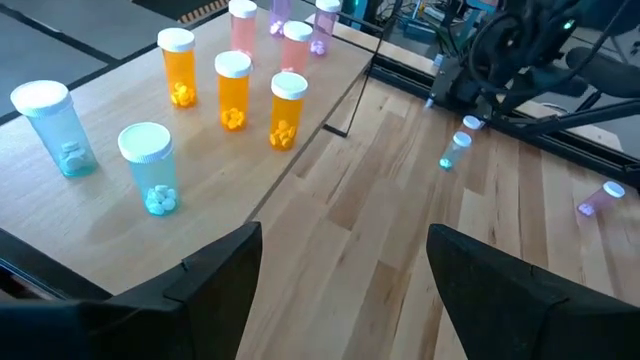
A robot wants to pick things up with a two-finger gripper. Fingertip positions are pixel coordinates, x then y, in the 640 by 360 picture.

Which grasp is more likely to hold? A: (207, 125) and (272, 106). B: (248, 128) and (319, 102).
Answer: B

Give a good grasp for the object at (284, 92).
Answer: [[255, 108], [314, 118]]

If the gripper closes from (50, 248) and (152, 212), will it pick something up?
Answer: No

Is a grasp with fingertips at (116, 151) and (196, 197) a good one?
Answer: Yes

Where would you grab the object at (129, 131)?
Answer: [[110, 183], [194, 164]]

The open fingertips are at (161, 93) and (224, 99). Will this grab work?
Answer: No

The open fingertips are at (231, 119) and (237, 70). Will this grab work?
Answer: Yes

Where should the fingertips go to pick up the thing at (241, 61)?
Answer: [[203, 92], [263, 95]]

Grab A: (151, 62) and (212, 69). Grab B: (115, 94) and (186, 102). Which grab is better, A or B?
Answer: A

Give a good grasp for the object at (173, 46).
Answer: [[158, 59], [203, 80]]

